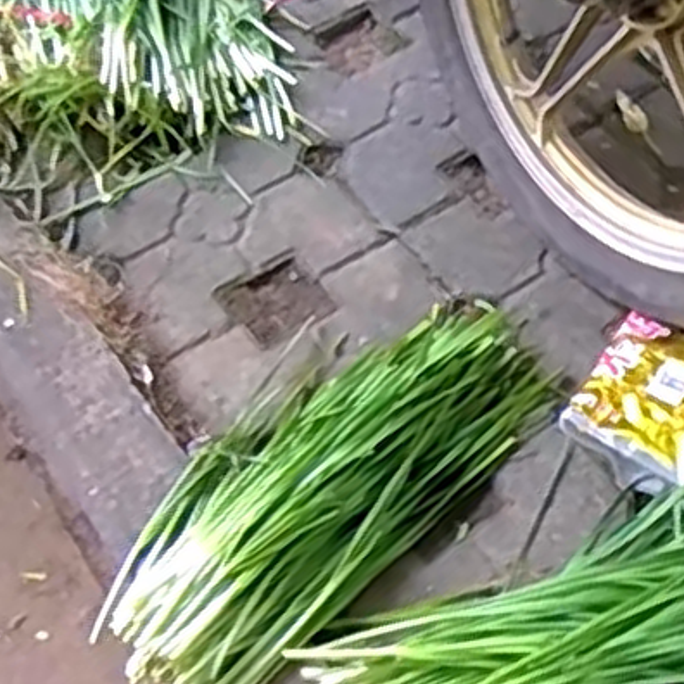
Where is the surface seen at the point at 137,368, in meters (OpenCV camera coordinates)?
(-0.172, 0.024, 0.944)

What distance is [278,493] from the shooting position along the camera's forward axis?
0.81m

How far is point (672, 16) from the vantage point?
2.505 feet

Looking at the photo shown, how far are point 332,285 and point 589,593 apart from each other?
37.9cm

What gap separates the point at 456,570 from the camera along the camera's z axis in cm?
81.6

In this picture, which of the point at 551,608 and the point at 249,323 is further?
the point at 249,323

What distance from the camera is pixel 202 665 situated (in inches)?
29.55

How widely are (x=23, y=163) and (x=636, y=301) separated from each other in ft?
1.96

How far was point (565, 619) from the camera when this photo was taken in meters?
0.73

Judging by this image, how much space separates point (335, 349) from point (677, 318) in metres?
0.29

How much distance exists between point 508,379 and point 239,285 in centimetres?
26.8

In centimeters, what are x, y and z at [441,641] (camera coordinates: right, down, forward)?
(7.0, 20.8, 74.4)

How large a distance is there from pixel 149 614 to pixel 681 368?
437mm

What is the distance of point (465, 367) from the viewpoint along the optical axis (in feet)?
2.89

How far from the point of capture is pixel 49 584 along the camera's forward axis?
0.93 m

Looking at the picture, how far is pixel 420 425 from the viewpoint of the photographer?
849 millimetres

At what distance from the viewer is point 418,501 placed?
833 millimetres

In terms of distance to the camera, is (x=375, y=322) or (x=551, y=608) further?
(x=375, y=322)

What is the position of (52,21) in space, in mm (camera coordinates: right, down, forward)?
(-289, -322, 1140)

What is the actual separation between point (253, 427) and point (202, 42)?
442 millimetres
